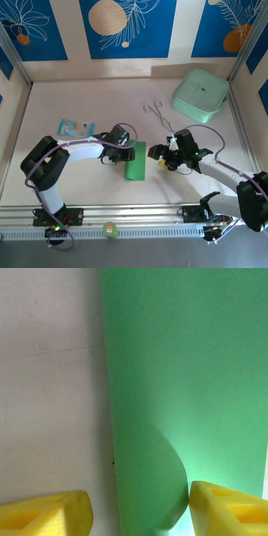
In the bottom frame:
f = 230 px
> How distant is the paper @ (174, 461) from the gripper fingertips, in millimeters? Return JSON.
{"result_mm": 22}
